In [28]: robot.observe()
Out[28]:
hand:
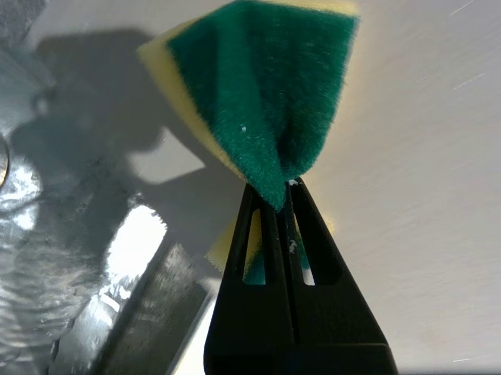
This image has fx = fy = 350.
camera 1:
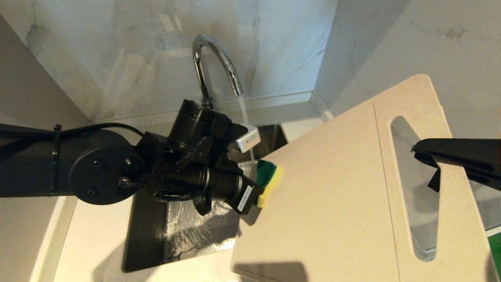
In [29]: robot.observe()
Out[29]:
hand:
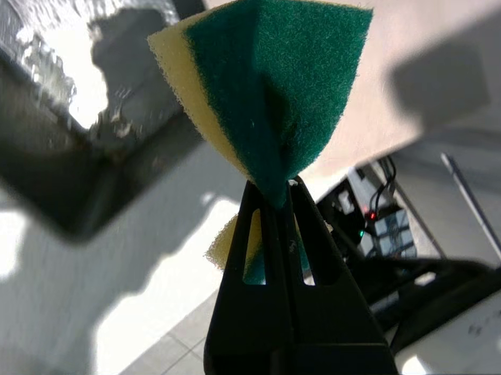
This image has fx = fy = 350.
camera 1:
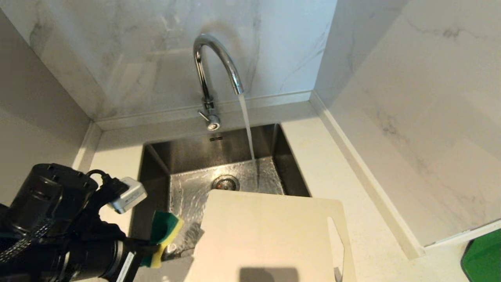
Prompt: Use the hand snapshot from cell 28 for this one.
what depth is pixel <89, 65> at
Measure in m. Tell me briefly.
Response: Along the camera's viewing axis, pixel <89, 65> is 0.448m out.

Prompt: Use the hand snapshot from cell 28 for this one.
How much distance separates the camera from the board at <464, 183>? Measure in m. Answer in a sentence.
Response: In camera coordinates, the board at <464, 183> has a depth of 0.391m.

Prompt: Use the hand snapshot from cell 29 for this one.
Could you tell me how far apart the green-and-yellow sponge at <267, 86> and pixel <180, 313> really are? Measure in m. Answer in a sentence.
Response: Pixel <180, 313> lies at a distance from the green-and-yellow sponge at <267, 86> of about 0.255m.

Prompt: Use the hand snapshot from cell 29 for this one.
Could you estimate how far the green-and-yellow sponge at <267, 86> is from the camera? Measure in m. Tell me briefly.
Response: The scene depth at the green-and-yellow sponge at <267, 86> is 0.084m.

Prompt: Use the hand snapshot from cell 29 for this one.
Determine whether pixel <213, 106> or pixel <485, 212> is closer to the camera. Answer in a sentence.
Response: Weighing pixel <213, 106> against pixel <485, 212> for camera distance, the nearer is pixel <213, 106>.

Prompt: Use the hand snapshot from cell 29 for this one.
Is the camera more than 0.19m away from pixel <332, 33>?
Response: No

